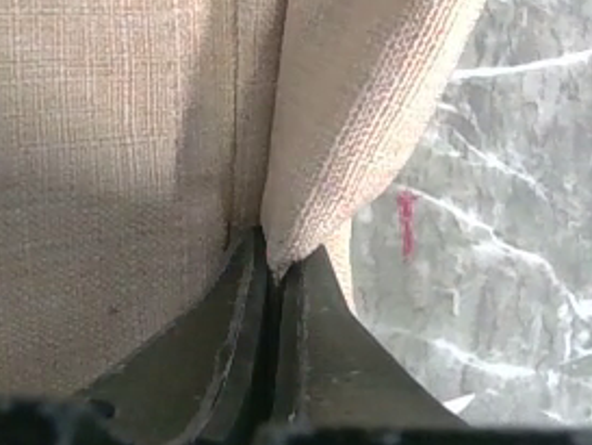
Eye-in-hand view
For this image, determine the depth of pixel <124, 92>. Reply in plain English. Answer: About 12.9 centimeters.
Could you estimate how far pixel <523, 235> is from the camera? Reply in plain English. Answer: It's 20.7 centimeters away.
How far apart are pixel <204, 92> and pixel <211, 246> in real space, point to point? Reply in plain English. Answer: Somewhere around 2.6 centimeters.
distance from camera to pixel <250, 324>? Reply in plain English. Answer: About 10.5 centimeters from the camera.
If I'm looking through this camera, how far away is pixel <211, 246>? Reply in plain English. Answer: It's about 14.5 centimeters away.
